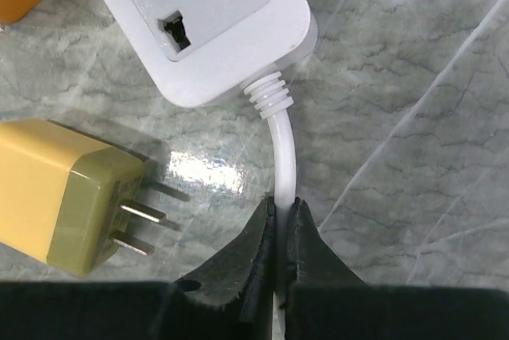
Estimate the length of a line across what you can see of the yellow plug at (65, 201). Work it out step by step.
Physical size ~ 4.3 cm
Edges: (43, 261), (90, 138)
Size in pixels = sqrt((90 - 43)**2 + (261 - 138)**2) = 132 px
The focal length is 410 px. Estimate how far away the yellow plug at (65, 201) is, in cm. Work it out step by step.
Distance = focal length * physical size / size in pixels = 410 * 4.3 / 132 = 13.4 cm
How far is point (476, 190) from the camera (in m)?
0.145
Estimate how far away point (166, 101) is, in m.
0.147
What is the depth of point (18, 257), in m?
0.165
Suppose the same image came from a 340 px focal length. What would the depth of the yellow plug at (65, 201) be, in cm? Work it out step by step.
Distance = focal length * physical size / size in pixels = 340 * 4.3 / 132 = 11.1 cm
